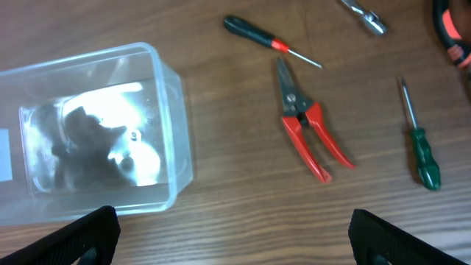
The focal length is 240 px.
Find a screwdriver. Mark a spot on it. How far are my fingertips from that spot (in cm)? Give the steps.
Where the fingertips would meet: at (232, 219), depth ≈ 9.5 cm
Screwdriver: at (238, 26), depth ≈ 32.4 cm
Ahead = object depth - fingertip depth = 32.4 - 9.5 = 22.9 cm
Right of the fingertips ≈ 0.7 cm
Down from the fingertips ≈ -17.8 cm
Straight-line distance = √(ahead² + right² + down²) = √(22.9² + 0.7² + (-17.8)²) = 29.0 cm
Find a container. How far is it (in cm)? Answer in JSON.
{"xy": [96, 152], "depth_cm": 38.4}
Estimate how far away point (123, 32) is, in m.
0.381
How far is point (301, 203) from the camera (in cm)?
31.7
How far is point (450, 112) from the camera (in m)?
0.284
